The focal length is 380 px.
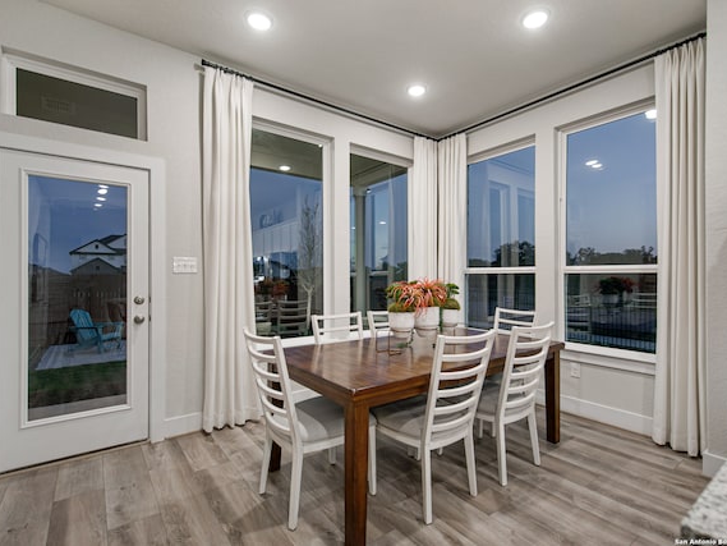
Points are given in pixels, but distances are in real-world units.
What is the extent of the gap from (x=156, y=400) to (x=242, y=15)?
2.78m

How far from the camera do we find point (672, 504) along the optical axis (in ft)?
6.48

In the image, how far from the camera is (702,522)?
468mm

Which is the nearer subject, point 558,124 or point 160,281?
point 160,281

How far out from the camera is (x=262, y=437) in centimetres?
291

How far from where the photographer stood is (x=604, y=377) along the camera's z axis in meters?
3.12

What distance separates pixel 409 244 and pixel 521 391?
2.54m

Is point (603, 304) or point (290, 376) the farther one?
point (603, 304)

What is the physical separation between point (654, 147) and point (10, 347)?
4.79m

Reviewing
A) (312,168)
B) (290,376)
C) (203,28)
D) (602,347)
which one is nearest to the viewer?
(290,376)

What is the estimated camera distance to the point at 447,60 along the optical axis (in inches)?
120

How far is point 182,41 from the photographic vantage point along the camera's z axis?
114 inches

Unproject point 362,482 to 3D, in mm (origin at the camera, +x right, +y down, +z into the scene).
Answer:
(-3, 922, 1662)

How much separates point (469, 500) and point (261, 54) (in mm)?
3420

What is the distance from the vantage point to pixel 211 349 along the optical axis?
3006 millimetres

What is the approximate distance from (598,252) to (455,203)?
1641 mm

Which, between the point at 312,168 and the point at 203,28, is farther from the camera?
the point at 312,168

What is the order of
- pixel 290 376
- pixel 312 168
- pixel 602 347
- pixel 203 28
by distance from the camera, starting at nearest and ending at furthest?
pixel 290 376 < pixel 203 28 < pixel 602 347 < pixel 312 168

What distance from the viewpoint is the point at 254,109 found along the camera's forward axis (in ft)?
11.0

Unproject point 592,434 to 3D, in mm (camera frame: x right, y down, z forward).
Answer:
(1785, 1254, 2883)

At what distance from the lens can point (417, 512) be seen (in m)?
1.96

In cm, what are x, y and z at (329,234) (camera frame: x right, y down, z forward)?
(-35, -39, 390)

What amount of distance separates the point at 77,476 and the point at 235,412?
3.40 feet
